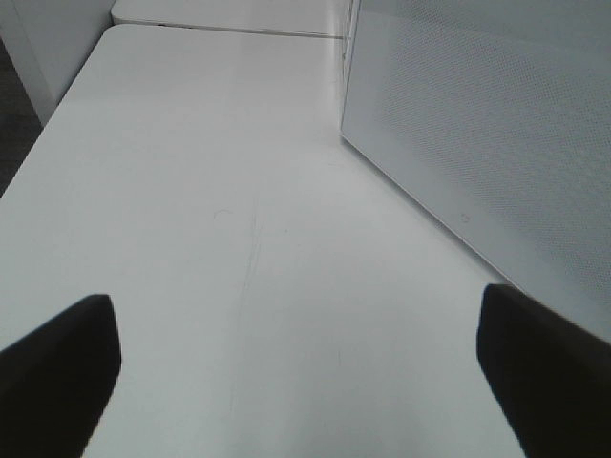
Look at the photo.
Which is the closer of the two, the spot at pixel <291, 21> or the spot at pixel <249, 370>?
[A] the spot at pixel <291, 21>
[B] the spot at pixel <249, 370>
B
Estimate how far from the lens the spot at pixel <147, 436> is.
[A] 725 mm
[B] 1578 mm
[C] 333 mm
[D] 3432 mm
C
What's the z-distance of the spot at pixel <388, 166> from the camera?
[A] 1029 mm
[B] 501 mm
B
